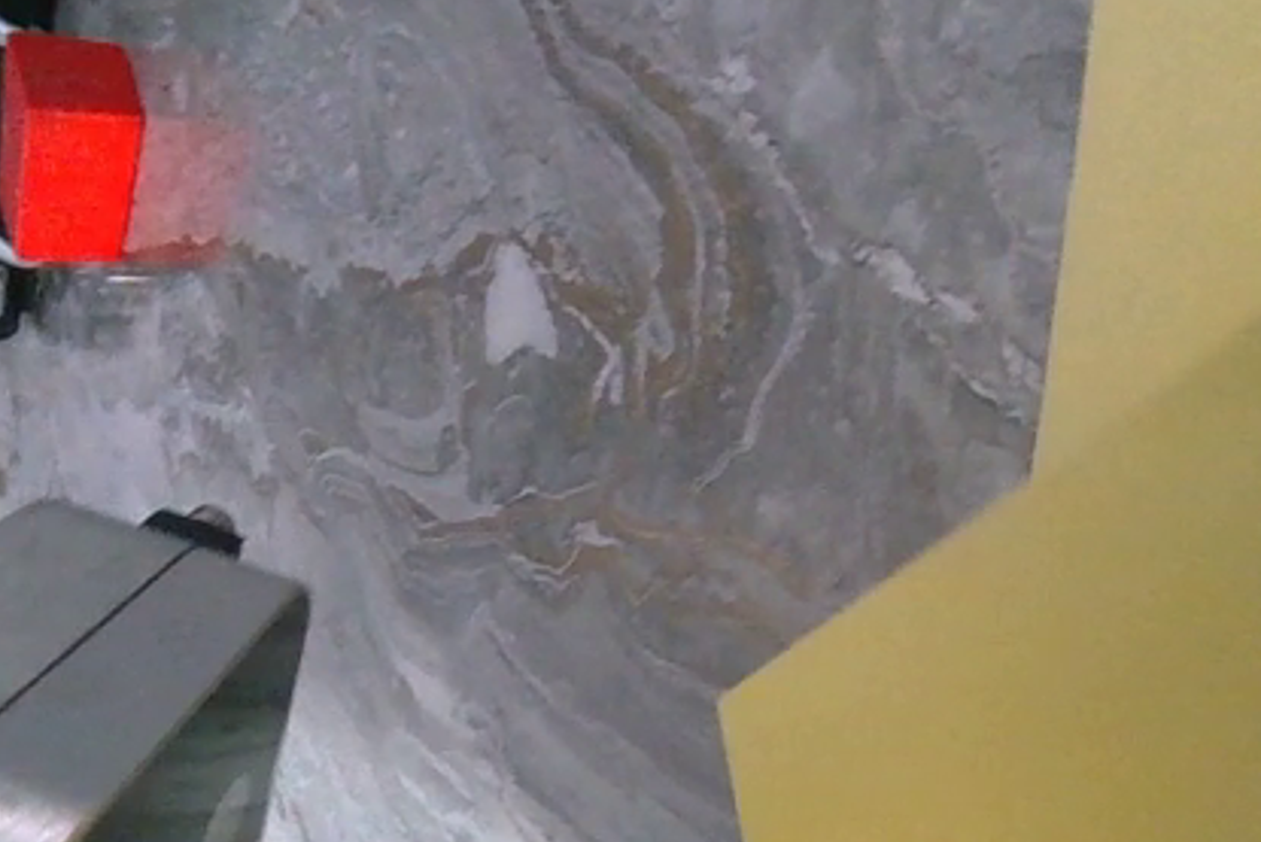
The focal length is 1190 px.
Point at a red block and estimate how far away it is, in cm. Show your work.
Position in the image: (74, 120)
Endpoints: (64, 263), (77, 42)
Size in the image = sqrt((77 - 64)**2 + (263 - 42)**2) = 221 px
Physical size ~ 6.4 cm
Distance = focal length * physical size / size in the image = 1190 * 6.4 / 221 = 34.5 cm
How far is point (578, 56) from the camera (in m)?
0.155
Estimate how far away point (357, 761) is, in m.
0.258
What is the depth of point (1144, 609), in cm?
9.5
